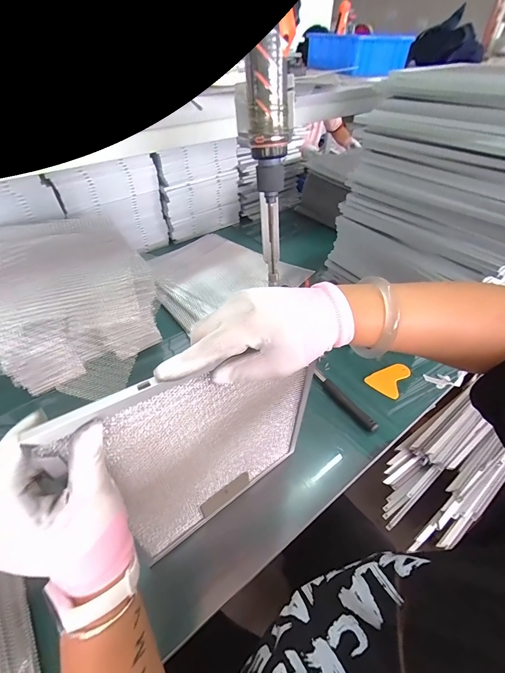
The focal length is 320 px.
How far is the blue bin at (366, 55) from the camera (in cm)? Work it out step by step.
Edges: (306, 54), (407, 55)
Physical span ~ 26.6 cm
Span in the image = sqrt((407 - 306)**2 + (55 - 54)**2) = 101 px
Distance from the camera = focal length * physical span / span in the image = 320 * 26.6 / 101 = 84.3 cm
